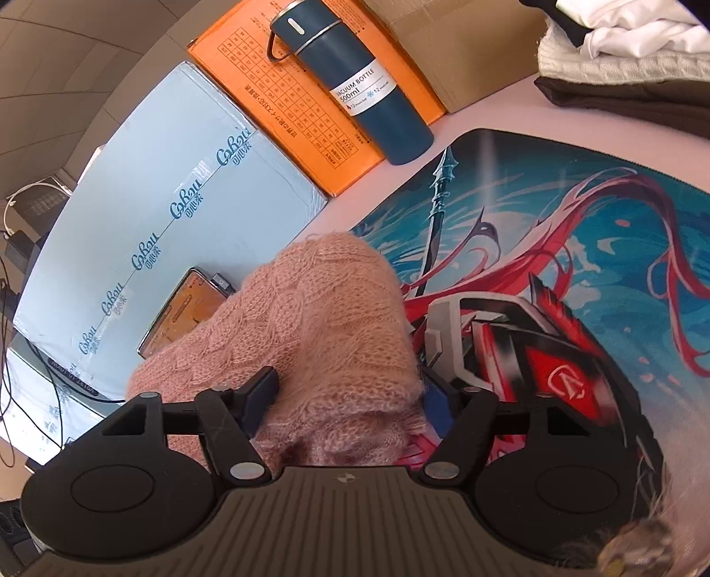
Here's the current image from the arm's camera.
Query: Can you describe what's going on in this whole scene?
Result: A bunched-up pink knitted item lies in front of a black gripper, partly over a mat printed with colorful fantasy-style artwork. Light blue, orange and brown boxes stand behind it, and a stack of folded fabric sits on the pale pink surface at the upper right.
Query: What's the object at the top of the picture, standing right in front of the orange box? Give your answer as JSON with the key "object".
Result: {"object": "dark blue vacuum bottle"}
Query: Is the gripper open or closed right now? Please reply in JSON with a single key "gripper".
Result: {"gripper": "open"}
Query: What's the distance from my viewpoint to the mat @ (555, 222)?
Result: 16.3 cm
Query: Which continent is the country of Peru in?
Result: Peru is in South America.
